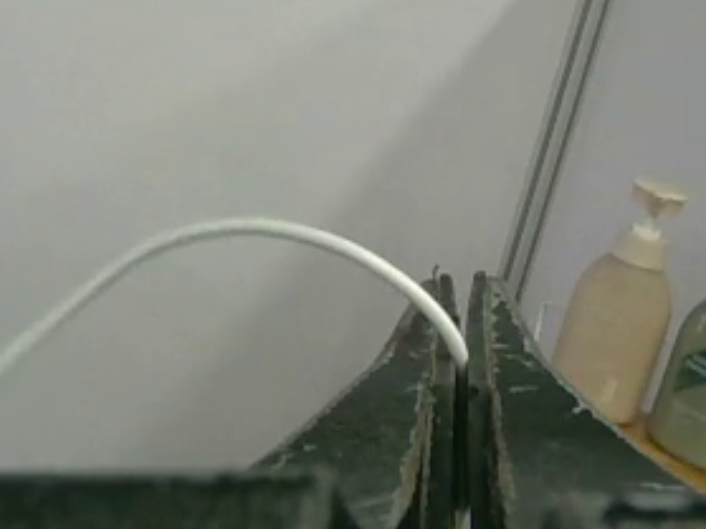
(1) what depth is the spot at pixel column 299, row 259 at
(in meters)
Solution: 0.985 m
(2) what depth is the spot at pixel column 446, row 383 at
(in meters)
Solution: 0.108 m
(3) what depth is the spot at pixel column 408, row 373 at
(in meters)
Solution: 0.107 m
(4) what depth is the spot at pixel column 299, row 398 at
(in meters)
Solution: 1.064 m
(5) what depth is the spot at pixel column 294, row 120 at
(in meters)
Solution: 0.909 m
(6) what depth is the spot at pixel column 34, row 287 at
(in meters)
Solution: 0.825 m
